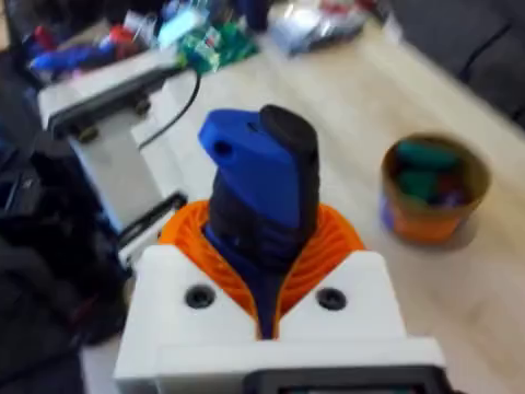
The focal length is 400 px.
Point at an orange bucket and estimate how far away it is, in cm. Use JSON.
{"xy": [435, 220], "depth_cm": 52.5}
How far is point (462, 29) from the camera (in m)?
2.267
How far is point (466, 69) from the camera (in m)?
2.032
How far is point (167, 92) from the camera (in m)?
0.893
